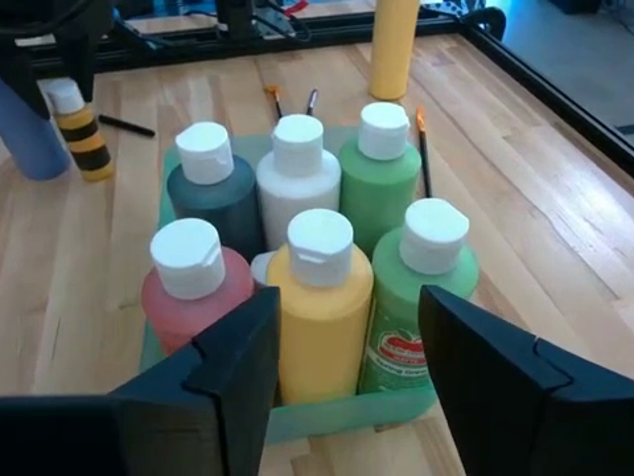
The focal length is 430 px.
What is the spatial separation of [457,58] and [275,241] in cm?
53.0

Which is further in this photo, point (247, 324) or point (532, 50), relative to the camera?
point (532, 50)

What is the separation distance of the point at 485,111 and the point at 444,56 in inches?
6.26

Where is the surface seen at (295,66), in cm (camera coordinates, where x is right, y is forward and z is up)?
(-3.2, 62.7, 25.0)

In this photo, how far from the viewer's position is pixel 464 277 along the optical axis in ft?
0.631

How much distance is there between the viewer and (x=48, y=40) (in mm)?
658

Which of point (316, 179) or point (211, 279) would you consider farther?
point (316, 179)

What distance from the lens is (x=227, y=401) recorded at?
61mm

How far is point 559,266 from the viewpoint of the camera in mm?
375

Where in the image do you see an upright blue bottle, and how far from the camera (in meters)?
(12, 122), 0.400 meters

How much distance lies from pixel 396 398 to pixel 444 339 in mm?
163

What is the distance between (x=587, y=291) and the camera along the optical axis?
1.169ft

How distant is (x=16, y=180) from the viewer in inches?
17.69

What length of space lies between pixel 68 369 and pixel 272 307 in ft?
0.940

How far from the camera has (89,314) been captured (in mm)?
340

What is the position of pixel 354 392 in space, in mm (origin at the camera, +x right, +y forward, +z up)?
(23, 260, -93)

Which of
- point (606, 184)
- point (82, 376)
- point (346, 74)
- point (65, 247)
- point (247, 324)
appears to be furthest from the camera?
point (346, 74)

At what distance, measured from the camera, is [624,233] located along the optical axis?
1.317ft
